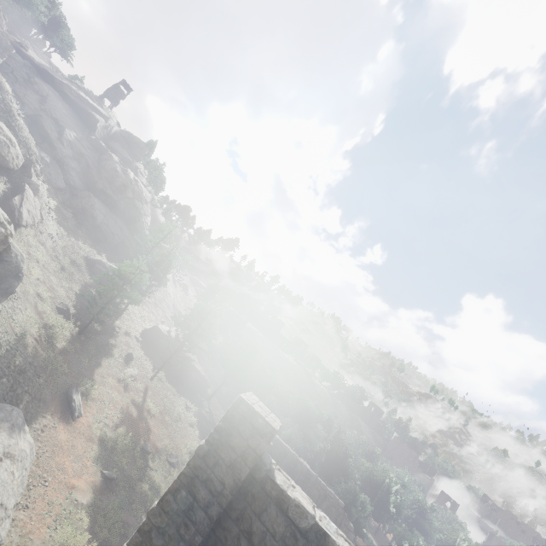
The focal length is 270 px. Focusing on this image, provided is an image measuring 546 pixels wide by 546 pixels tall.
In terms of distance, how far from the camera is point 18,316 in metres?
19.3

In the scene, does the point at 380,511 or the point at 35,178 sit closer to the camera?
the point at 35,178

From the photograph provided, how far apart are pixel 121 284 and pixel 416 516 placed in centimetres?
7011

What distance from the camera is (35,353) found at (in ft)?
62.5

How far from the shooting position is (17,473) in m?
13.3

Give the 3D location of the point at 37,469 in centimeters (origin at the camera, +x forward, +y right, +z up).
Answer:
(1510, -1305, -1088)

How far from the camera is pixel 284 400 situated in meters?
44.5

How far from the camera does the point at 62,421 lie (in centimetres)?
1859

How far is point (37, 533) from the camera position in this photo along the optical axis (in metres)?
13.0

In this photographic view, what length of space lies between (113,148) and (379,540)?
10238 centimetres

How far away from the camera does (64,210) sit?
129ft

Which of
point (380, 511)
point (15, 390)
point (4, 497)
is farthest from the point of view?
point (380, 511)

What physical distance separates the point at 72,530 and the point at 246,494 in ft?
48.8

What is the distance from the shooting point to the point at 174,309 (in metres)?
61.2

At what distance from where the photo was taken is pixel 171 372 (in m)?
38.8

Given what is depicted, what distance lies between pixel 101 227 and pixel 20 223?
22749mm

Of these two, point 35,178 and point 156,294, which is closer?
point 35,178

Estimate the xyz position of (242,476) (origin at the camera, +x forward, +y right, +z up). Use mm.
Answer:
(6375, -707, -4751)

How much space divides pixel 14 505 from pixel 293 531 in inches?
600

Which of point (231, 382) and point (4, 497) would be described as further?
point (231, 382)

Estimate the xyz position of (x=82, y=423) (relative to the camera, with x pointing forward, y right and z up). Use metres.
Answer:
(19.80, -13.83, -10.92)

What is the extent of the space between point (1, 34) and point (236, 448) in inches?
2389

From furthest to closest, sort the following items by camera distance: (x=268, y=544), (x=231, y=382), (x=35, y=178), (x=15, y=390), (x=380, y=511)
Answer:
1. (x=380, y=511)
2. (x=231, y=382)
3. (x=35, y=178)
4. (x=15, y=390)
5. (x=268, y=544)
